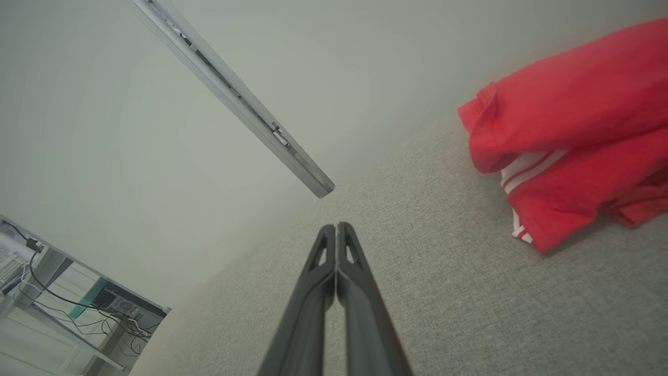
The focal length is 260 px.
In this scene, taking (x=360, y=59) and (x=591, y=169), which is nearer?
(x=591, y=169)

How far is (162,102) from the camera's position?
69.3cm

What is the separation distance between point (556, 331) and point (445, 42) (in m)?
0.65

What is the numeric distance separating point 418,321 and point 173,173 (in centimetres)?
85.9

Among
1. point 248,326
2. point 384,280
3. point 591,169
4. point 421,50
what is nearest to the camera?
point 591,169

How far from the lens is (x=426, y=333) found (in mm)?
193

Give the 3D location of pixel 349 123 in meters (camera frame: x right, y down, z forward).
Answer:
(0.045, -0.230, 0.713)

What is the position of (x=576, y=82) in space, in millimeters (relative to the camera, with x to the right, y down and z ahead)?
(170, -86, 173)

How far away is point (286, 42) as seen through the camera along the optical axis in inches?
24.05

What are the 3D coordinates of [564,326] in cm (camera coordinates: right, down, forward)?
(13.7, 7.1, 14.6)

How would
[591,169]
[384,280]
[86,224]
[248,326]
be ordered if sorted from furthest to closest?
[86,224] > [248,326] > [384,280] > [591,169]

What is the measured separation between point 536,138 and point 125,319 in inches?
86.94

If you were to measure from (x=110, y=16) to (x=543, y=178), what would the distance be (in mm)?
902

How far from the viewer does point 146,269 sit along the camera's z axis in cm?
105.9

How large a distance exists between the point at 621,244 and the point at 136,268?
1369 mm

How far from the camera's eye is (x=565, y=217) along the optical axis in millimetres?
167

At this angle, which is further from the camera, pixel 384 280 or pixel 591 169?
pixel 384 280

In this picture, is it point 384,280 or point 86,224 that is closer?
point 384,280

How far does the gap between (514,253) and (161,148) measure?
89.3 cm

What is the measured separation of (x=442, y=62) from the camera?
614 mm

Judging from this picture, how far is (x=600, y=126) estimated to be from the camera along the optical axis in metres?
0.15

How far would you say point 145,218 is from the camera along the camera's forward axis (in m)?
0.91

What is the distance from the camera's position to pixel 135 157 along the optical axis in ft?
2.56
